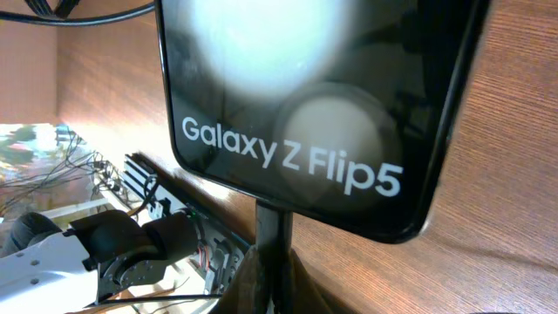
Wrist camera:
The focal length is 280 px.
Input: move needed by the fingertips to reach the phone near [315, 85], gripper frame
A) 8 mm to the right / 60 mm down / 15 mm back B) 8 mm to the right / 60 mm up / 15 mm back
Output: B) 8 mm to the right / 60 mm up / 15 mm back
